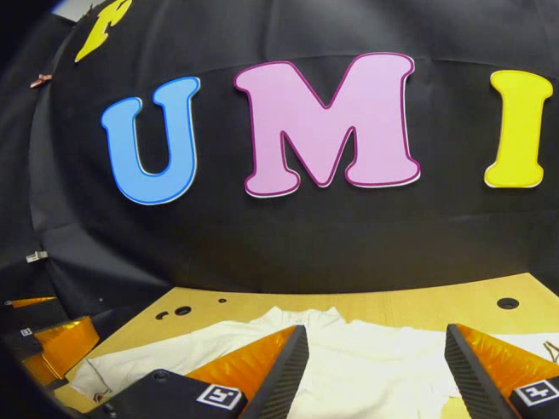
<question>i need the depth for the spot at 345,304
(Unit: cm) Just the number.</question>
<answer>62.3</answer>
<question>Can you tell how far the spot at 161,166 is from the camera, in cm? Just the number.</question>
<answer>63.0</answer>
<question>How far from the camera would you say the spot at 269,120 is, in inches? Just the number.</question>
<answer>20.6</answer>
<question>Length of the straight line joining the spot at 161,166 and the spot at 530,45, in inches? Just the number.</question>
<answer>36.7</answer>
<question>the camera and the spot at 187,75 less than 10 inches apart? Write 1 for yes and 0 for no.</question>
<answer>0</answer>
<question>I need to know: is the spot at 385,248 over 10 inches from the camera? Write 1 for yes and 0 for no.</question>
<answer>1</answer>
